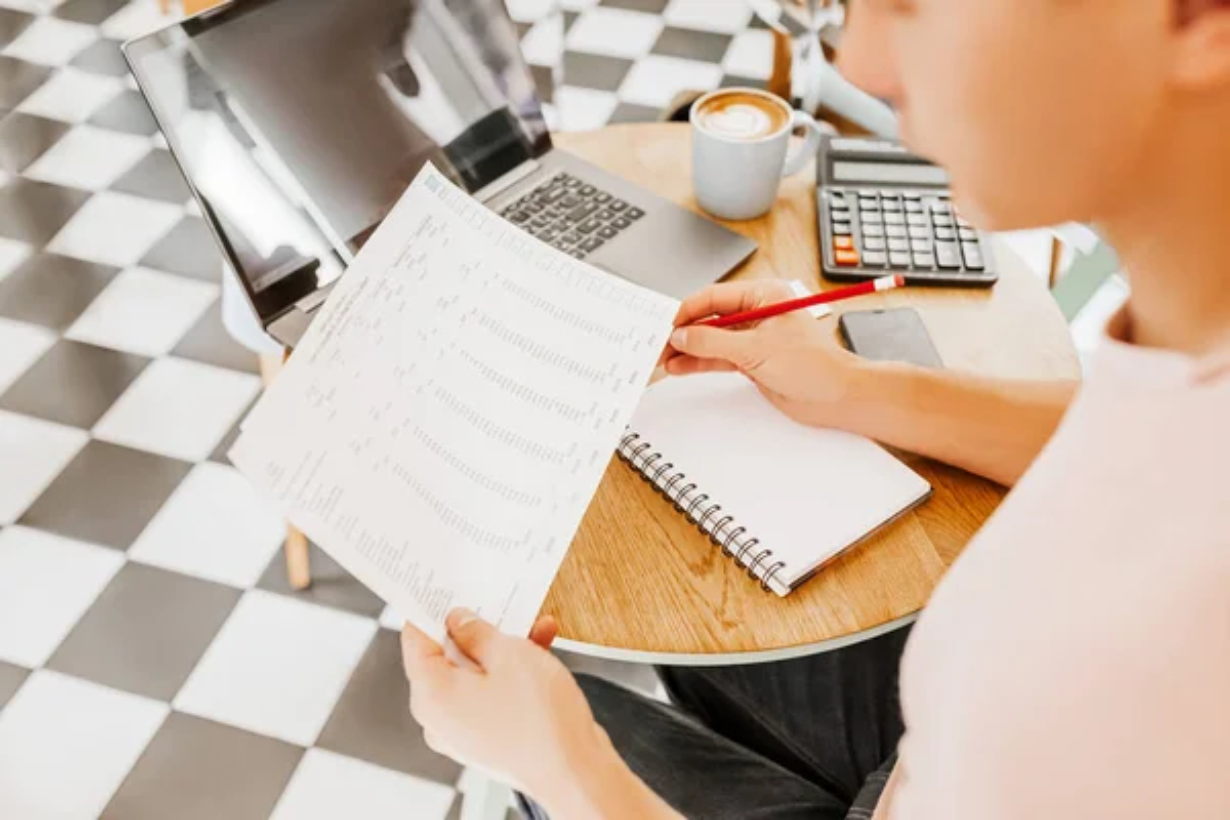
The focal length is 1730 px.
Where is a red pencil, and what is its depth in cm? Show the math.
Position in the image: (806, 302)
Opposite edges: (698, 322), (905, 279)
Size in pixels = √((905 - 698)² + (322 - 279)²) = 211 px
Actual size ≈ 14.5 cm
Depth = focal length × actual size / size in pixels = 1730 × 14.5 / 211 = 118.9 cm
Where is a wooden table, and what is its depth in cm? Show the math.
Position in the image: (864, 587)
Opposite edges: (659, 661), (999, 247)
Size in pixels = √((999 - 659)² + (661 - 247)²) = 536 px
Actual size ≈ 33.9 cm
Depth = focal length × actual size / size in pixels = 1730 × 33.9 / 536 = 109.4 cm
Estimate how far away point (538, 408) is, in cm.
106.7
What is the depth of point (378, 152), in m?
1.271
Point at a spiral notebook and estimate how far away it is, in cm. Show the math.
Position in the image: (763, 476)
Opposite edges: (632, 419), (882, 525)
Size in pixels = √((882 - 632)² + (525 - 419)²) = 272 px
Actual size ≈ 17.5 cm
Depth = focal length × actual size / size in pixels = 1730 × 17.5 / 272 = 111.3 cm
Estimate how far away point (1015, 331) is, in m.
1.231
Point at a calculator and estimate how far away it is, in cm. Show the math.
Position in the image: (892, 218)
Opposite edges: (816, 167), (993, 283)
Size in pixels = √((993 - 816)² + (283 - 167)²) = 212 px
Actual size ≈ 15.9 cm
Depth = focal length × actual size / size in pixels = 1730 × 15.9 / 212 = 129.8 cm
